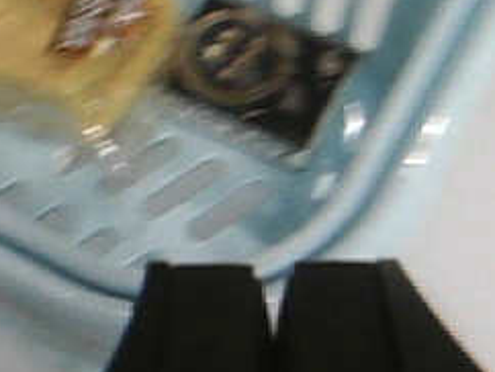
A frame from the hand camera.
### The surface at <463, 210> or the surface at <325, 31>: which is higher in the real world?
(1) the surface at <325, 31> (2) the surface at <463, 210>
(1)

